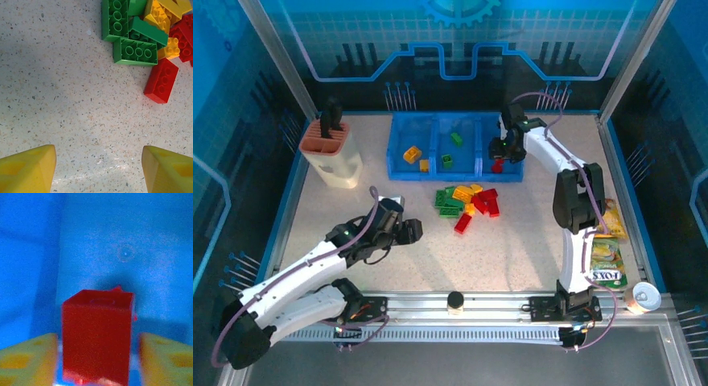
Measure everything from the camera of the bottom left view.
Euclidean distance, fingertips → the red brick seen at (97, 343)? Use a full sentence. Measured at the fingertips, my distance to the red brick seen at (97, 343) is 0.4 inches.
